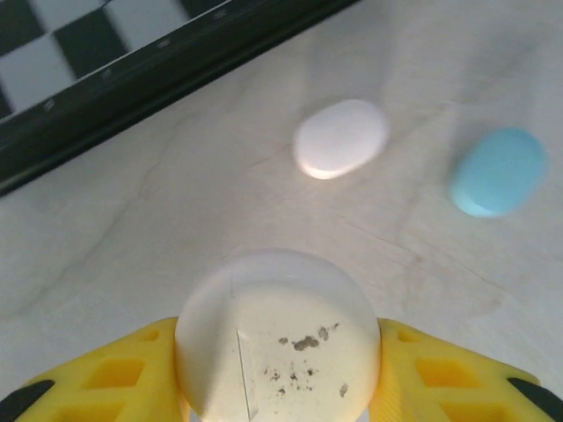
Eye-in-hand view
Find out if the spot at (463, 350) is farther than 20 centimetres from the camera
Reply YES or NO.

NO

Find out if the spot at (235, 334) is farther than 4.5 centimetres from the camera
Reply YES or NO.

YES

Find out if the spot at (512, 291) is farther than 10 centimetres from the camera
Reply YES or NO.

YES

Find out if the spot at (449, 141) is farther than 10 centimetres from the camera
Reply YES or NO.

YES

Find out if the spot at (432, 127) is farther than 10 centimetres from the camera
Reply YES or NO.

YES

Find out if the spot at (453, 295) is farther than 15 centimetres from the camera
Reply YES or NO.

YES

